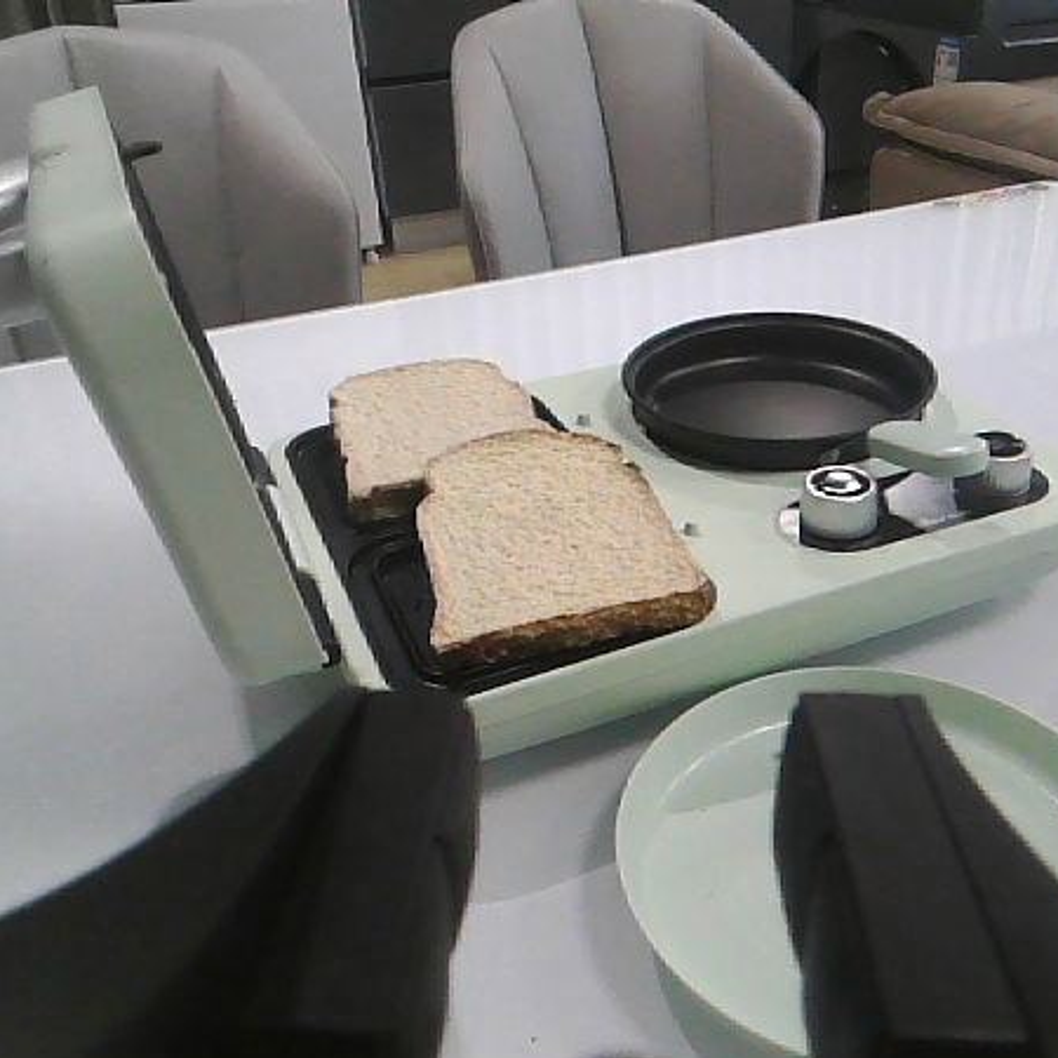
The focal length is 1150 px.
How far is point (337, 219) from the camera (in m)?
1.21
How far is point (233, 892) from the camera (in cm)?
7.8
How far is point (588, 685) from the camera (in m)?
0.43
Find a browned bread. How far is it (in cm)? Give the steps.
Position in the image: (553, 546)
Endpoints: (426, 561), (667, 517)
Span in the image = √((667 - 426)² + (561 - 517)²) = 245 px
Physical span ≈ 10.2 cm
Distance from the camera = focal length · physical span / span in the image = 1150 · 10.2 / 245 = 47.9 cm
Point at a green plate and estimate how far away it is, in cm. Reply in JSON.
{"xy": [694, 805], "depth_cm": 43.3}
